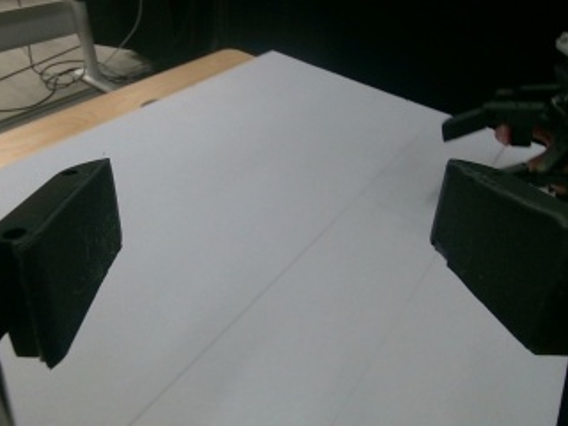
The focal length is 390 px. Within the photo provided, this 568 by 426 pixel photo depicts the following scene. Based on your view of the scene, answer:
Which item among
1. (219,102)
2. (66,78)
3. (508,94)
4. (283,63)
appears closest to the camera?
(508,94)

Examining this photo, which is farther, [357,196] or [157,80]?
[157,80]

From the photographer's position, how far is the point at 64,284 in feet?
0.23

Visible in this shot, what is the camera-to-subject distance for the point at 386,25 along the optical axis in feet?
3.73

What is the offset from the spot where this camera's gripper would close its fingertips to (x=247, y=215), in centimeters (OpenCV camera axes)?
(-3.0, 0.7, 25.5)

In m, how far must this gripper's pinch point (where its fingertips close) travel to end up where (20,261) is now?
0.06

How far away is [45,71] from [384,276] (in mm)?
2315

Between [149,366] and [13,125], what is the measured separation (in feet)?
5.88

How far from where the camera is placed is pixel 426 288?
1.069 feet

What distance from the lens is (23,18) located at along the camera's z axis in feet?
5.03

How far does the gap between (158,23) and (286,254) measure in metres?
1.80

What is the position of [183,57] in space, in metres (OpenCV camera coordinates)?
(-0.481, -0.743, 1.804)

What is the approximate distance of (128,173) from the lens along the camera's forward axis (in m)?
0.39

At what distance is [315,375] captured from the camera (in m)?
0.26

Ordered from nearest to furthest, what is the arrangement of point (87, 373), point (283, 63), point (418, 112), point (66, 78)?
point (87, 373), point (418, 112), point (283, 63), point (66, 78)

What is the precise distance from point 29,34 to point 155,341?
1880 millimetres

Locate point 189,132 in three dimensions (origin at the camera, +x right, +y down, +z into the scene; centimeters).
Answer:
(-11.5, -9.7, 45.7)

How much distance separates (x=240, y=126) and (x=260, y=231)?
0.602 ft

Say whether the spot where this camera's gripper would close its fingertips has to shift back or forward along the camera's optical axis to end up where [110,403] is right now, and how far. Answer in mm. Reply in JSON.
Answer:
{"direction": "forward", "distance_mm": 114}

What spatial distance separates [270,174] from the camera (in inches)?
16.31

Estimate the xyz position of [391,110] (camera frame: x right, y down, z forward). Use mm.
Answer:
(151, -145, 561)

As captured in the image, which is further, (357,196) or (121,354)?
(357,196)

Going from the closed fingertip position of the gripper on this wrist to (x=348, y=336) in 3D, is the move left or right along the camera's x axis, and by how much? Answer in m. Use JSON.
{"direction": "right", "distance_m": 0.051}

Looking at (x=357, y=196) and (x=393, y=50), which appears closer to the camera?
(x=357, y=196)

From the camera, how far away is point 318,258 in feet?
1.10

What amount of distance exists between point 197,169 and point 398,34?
943 millimetres

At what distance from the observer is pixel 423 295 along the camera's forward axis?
0.32 m
